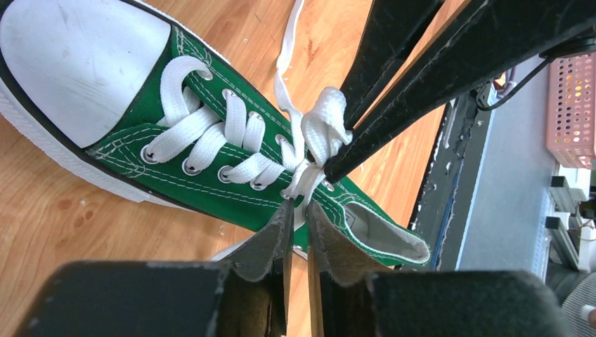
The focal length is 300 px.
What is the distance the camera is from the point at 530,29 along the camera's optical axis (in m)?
0.054

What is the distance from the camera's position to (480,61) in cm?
6.0

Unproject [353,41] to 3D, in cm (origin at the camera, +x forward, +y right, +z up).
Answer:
(28.1, 4.6, 12.1)

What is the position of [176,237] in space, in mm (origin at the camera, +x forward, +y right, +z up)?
(181, -76, -39)

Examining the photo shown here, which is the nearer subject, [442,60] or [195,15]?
[442,60]

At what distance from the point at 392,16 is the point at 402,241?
17.2cm

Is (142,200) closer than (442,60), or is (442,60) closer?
(442,60)

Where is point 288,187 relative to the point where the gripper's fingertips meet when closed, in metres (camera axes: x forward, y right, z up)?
(0.006, -0.006, 0.010)

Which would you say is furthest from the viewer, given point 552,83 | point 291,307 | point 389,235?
point 552,83

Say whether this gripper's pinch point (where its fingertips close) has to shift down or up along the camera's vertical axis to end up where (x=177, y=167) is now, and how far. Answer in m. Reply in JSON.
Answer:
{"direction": "up", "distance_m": 0.019}

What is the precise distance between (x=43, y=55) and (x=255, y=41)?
0.131 metres

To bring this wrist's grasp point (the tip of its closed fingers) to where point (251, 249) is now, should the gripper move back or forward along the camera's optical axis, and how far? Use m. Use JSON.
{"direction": "back", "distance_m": 0.062}

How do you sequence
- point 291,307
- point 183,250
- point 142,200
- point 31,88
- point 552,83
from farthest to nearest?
point 552,83 → point 291,307 → point 183,250 → point 142,200 → point 31,88

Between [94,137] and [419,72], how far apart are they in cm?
12.4

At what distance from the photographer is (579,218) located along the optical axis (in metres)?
0.824

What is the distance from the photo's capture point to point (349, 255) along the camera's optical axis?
8.4 centimetres

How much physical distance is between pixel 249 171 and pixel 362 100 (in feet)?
0.269

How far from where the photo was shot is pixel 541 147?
2.231 ft

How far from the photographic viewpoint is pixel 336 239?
98 mm

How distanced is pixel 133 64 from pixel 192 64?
0.079 ft

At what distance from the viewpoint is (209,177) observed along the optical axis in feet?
0.487

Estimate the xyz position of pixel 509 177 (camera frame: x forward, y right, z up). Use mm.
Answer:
(543, 372, -10)

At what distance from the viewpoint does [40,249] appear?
14.1cm

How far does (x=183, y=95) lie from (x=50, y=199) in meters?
0.081

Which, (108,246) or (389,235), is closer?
(108,246)

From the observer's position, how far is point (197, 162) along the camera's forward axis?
0.140m

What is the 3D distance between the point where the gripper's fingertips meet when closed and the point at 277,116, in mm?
57
